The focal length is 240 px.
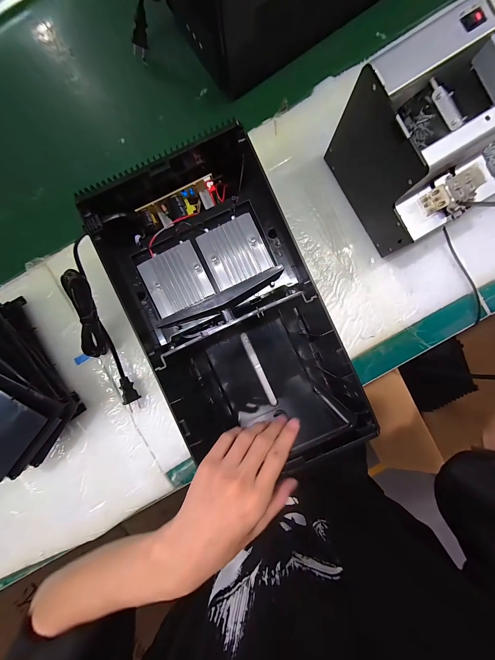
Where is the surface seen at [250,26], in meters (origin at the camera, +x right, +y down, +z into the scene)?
(0.004, -0.381, 0.299)

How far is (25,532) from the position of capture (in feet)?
1.323

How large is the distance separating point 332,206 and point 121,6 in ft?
2.267

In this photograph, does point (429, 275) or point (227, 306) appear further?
point (429, 275)

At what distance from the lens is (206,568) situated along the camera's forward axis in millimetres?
202

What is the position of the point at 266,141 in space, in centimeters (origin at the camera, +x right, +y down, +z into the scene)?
(2.9, -29.1, 36.8)

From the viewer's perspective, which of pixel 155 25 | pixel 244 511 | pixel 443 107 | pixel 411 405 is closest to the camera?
pixel 244 511

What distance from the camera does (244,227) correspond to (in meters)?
0.281

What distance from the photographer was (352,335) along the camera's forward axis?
0.375 m

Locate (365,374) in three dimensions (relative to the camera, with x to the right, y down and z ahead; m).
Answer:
(0.190, 0.072, 0.385)

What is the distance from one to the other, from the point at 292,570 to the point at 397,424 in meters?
0.587

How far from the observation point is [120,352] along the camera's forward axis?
0.373 m

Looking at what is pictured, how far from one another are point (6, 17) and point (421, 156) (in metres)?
0.717

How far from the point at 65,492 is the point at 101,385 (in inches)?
7.47

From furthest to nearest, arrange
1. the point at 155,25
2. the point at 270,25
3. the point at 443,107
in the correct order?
1. the point at 155,25
2. the point at 270,25
3. the point at 443,107

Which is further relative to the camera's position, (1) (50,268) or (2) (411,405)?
(2) (411,405)

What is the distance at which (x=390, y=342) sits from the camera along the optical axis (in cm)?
38.2

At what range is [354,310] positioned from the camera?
37.5 centimetres

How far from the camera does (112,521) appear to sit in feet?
1.279

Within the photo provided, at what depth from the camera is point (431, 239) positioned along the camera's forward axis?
1.209 feet

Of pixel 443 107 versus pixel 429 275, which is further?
pixel 429 275

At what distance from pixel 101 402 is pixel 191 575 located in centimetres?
28.1

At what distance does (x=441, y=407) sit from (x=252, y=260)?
3.545 feet
